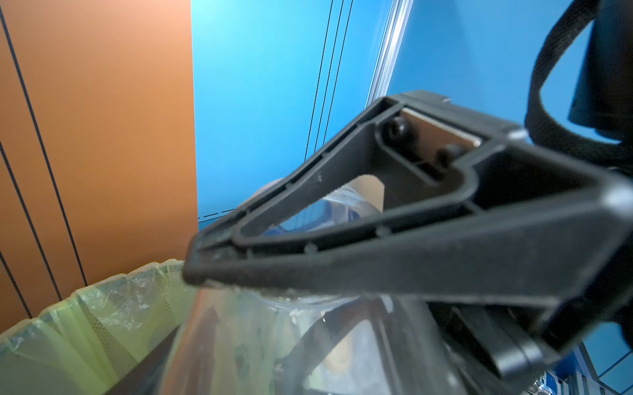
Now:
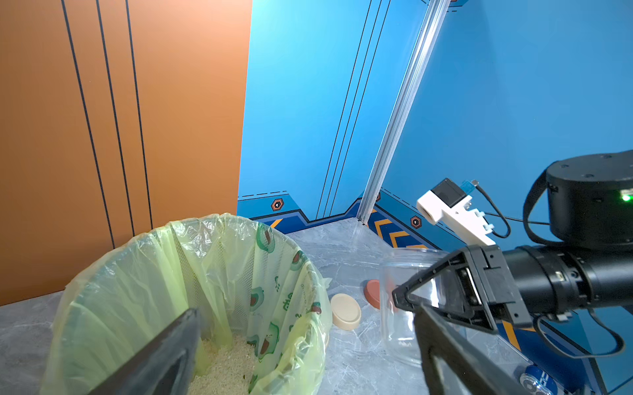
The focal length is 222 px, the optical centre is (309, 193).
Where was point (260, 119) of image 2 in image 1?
[217, 126]
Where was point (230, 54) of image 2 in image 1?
[167, 45]
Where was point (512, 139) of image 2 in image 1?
hidden
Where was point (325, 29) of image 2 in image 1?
[286, 16]
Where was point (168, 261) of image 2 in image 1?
[77, 351]
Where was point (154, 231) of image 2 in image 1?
[47, 312]
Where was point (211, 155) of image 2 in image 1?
[156, 174]
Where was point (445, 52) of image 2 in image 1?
[415, 44]
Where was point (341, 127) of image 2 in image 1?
[312, 128]
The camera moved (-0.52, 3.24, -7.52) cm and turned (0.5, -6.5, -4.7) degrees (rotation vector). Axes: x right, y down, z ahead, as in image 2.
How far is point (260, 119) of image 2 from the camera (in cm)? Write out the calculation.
Same point in image 1: (217, 126)
Lens distortion: small
Without the rotation = (217, 126) rotated by (-0.5, 6.5, 4.7) degrees = (251, 125)
Parallax in x = 251 - 260 = -9 px, too small to triangulate
Estimated depth ≈ 56.2 cm
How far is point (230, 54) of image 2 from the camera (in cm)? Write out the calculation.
Same point in image 1: (167, 45)
Lens distortion: small, but non-square pixels can throw off triangulation
Estimated depth ≈ 45.7 cm
